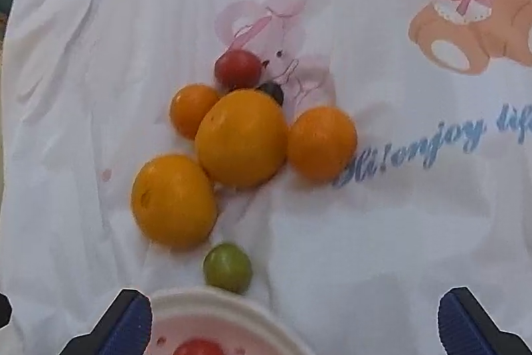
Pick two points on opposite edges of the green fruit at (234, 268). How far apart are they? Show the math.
Physical span ≈ 3.2 cm
Opposite edges: (203, 260), (253, 274)
Apparent span = √((253 - 203)² + (274 - 260)²) = 52 px
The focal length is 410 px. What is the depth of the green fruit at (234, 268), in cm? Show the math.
Distance from the camera = focal length × physical span / apparent span = 410 × 3.2 / 52 = 25.2 cm
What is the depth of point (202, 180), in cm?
25.7
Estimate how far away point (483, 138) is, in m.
0.21
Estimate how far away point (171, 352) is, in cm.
24.4
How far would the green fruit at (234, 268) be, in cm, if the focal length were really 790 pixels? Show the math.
Distance from the camera = focal length × physical span / apparent span = 790 × 3.2 / 52 = 48.6 cm
